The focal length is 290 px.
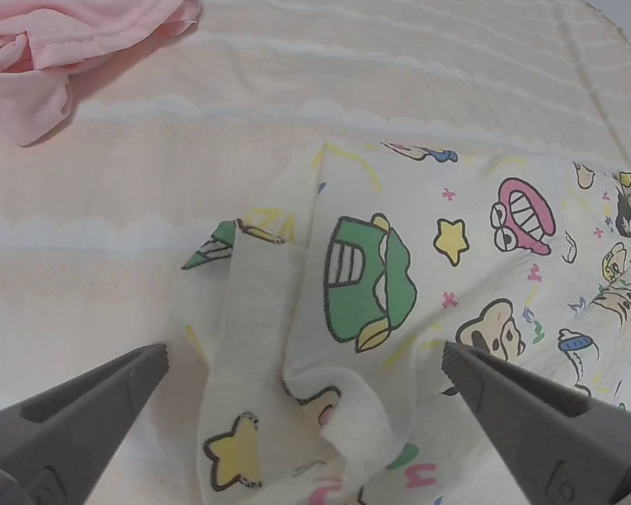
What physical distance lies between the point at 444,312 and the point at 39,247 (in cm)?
17.5

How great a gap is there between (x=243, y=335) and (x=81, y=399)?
0.04m

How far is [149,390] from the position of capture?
0.08m

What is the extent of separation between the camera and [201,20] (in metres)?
0.17

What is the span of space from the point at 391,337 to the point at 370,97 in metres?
0.15

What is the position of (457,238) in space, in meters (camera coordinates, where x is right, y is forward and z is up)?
(0.070, 0.137, 0.005)

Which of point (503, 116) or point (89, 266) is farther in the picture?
point (503, 116)

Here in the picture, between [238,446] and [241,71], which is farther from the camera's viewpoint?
[241,71]

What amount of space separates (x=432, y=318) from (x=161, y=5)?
234 millimetres

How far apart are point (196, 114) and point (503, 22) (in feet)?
1.76

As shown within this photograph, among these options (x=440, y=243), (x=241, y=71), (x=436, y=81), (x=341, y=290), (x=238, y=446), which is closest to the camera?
(x=238, y=446)

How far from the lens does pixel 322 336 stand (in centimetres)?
8.9

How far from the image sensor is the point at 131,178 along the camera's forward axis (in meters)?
0.12

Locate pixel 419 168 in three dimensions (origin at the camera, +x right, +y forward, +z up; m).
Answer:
(0.048, 0.126, 0.037)

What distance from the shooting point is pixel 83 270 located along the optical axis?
10.1cm

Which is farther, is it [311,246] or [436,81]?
[436,81]

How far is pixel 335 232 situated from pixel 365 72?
0.16m

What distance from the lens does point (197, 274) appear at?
0.271 feet

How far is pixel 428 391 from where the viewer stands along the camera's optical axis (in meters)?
0.10

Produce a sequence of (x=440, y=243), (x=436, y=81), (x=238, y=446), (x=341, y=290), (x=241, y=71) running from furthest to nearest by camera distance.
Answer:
1. (x=436, y=81)
2. (x=241, y=71)
3. (x=440, y=243)
4. (x=341, y=290)
5. (x=238, y=446)

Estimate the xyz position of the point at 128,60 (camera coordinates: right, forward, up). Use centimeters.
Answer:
(-12.3, 14.3, 12.1)

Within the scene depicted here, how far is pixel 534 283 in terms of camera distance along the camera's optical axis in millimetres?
121

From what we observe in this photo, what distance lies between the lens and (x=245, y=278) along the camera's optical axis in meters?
0.08
